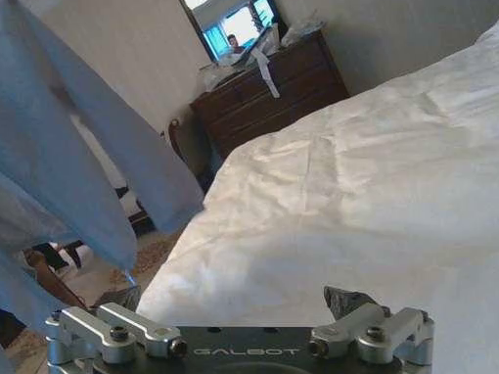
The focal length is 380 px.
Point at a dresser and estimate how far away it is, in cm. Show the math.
Position in the image: (240, 112)
Endpoints: (203, 127), (333, 63)
Size in pixels = √((333 − 203)² + (127 − 63)²) = 145 px
Actual size ≈ 115.3 cm
Depth = focal length × actual size ÷ size in pixels = 380 × 115.3 ÷ 145 = 302.2 cm
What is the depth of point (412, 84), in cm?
132.2
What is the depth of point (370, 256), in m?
0.593
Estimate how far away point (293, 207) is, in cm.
88.1
